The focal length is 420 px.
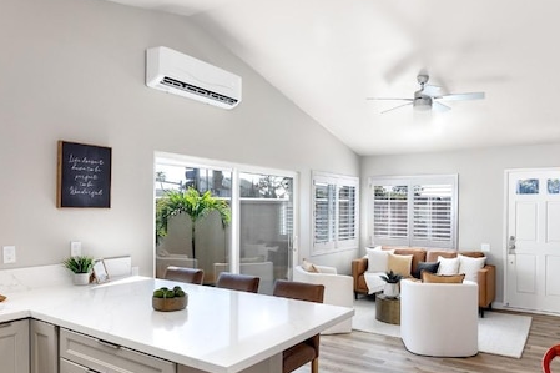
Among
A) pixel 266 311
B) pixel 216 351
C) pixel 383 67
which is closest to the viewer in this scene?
pixel 216 351

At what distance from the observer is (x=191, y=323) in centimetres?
215

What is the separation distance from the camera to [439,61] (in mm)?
4383

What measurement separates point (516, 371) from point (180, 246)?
3.49 m

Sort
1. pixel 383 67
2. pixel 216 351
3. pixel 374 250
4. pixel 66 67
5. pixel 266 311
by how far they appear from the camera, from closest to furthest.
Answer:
pixel 216 351
pixel 266 311
pixel 66 67
pixel 383 67
pixel 374 250

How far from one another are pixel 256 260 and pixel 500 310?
12.9 ft

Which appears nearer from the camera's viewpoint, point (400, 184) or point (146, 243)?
point (146, 243)

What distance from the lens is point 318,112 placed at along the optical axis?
6.18 meters

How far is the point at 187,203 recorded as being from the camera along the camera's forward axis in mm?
4485

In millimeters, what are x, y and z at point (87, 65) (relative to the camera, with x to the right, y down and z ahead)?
(-1516, -953, 3565)

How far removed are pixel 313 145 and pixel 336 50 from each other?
202 cm

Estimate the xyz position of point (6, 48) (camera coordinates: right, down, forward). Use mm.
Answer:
(-1856, -938, 3116)

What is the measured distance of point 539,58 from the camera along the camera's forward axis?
4074mm

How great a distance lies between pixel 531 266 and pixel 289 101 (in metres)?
4.37

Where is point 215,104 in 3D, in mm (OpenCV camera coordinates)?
(-667, -854, 4562)

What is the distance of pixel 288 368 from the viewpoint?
2598 mm

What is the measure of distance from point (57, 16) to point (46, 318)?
2.25 metres

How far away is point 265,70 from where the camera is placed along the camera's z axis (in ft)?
17.2

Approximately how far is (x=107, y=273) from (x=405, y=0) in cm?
339

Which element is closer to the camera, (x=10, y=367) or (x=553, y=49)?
(x=10, y=367)

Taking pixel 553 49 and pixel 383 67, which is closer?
pixel 553 49

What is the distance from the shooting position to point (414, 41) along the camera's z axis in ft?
13.6

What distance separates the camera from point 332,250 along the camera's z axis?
6.85 metres
